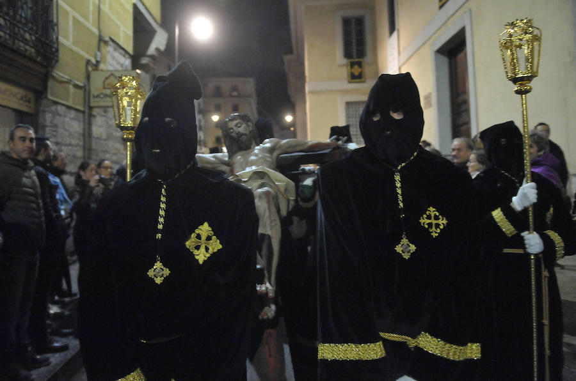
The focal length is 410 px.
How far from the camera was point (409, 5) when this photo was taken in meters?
11.7

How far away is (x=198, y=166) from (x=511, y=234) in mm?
2086

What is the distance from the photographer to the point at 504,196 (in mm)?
2963

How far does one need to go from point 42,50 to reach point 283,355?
6.84 meters

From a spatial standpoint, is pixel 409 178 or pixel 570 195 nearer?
pixel 409 178

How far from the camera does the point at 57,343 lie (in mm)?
4172

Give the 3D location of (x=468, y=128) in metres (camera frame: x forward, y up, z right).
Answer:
(9.20, 1.40, 4.04)

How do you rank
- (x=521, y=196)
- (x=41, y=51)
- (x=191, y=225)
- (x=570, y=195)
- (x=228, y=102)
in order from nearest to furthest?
1. (x=191, y=225)
2. (x=521, y=196)
3. (x=570, y=195)
4. (x=41, y=51)
5. (x=228, y=102)

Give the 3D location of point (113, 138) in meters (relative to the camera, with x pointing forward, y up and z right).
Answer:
(10.19, 1.29, -4.32)

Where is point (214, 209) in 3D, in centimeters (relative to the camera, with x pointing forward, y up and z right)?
(203, -10, -36)

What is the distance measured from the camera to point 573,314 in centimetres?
400

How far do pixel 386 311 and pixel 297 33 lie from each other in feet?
70.5

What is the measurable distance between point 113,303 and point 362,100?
15.8 meters

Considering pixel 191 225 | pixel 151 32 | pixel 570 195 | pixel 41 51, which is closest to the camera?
pixel 191 225

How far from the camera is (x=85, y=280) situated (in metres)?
1.92

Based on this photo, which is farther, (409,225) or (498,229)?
(498,229)

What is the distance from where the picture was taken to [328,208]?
225 centimetres

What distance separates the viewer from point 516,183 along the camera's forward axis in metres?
2.97

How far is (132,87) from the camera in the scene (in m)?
2.87

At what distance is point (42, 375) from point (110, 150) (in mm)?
7344

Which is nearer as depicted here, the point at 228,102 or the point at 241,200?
the point at 241,200

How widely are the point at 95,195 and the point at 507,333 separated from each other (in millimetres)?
4908

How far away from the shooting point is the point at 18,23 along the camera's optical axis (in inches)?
260
